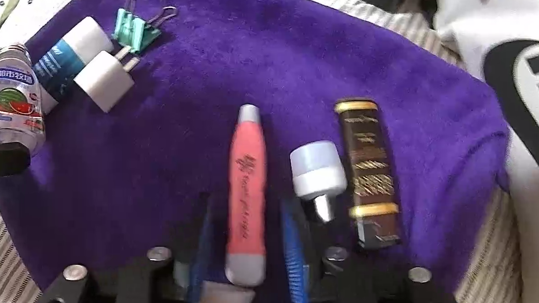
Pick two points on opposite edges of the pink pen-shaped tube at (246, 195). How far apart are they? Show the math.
Physical size ≈ 1.6 cm
Edge pixels: (228, 195), (264, 196)
Apparent size = √((264 − 228)² + (196 − 195)²) = 36 px
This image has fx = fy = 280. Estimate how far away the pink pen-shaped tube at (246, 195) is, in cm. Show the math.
Depth = focal length × physical size ÷ apparent size = 280 × 1.6 ÷ 36 = 12.4 cm
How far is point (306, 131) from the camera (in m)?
0.147
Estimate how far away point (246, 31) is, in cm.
18.4
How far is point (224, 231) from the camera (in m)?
0.127
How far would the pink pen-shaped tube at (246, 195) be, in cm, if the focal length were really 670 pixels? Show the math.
Depth = focal length × physical size ÷ apparent size = 670 × 1.6 ÷ 36 = 29.8 cm
